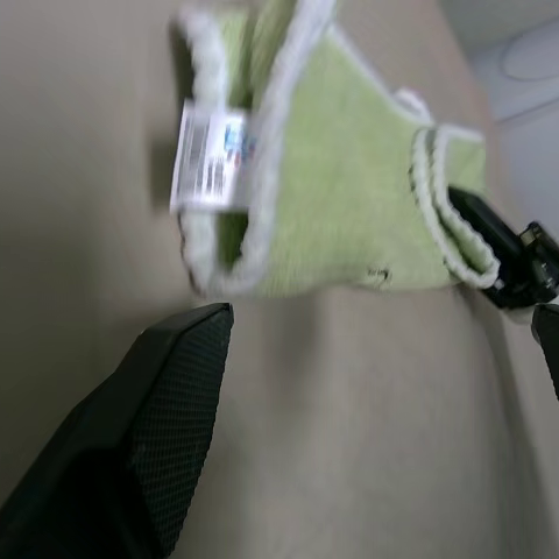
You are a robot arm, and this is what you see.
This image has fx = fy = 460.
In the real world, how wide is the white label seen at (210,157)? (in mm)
19 mm.

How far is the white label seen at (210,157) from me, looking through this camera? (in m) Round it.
0.13 m.

